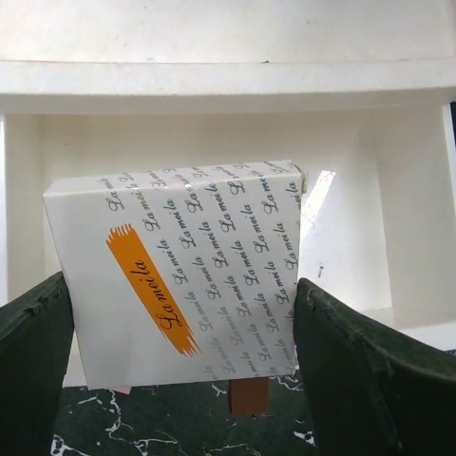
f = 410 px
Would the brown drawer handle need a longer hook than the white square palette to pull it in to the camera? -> Yes
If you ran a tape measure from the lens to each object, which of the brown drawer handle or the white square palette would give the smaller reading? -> The white square palette
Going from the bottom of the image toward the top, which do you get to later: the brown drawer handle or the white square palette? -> The white square palette
